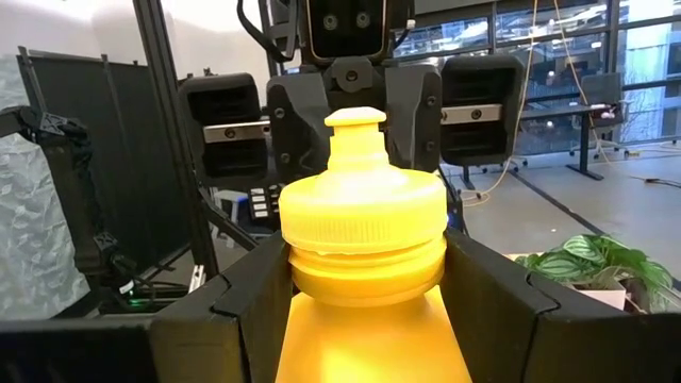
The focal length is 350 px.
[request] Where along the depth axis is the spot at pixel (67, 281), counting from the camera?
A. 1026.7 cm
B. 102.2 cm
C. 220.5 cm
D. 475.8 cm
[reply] C. 220.5 cm
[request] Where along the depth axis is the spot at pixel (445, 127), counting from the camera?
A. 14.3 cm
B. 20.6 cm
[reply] B. 20.6 cm
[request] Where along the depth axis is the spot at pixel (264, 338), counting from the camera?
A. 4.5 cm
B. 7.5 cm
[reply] B. 7.5 cm
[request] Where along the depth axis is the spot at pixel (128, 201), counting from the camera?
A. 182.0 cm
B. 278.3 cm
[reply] B. 278.3 cm
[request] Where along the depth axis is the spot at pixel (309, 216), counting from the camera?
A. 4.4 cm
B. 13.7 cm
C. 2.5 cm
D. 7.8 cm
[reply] D. 7.8 cm
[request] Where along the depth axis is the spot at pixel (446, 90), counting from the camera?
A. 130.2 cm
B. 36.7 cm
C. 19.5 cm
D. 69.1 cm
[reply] C. 19.5 cm
